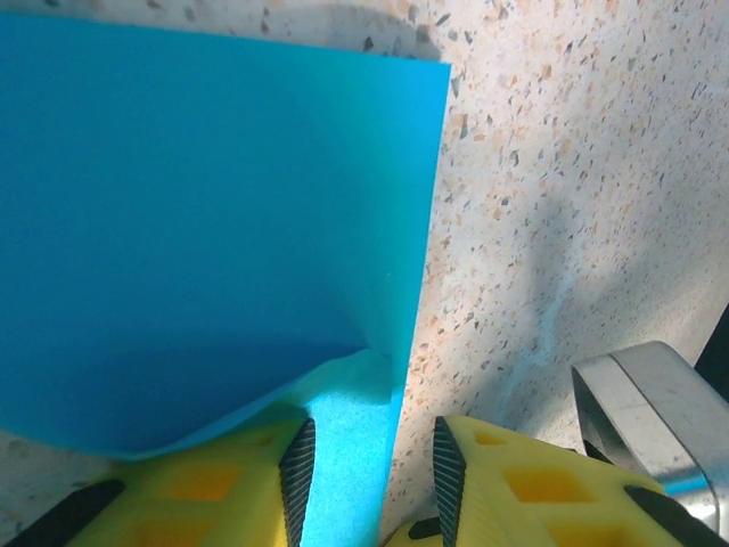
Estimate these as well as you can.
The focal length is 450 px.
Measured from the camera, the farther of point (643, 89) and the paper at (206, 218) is point (643, 89).
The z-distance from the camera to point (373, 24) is 6.6 cm.
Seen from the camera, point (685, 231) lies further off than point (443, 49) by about 15.8 cm.
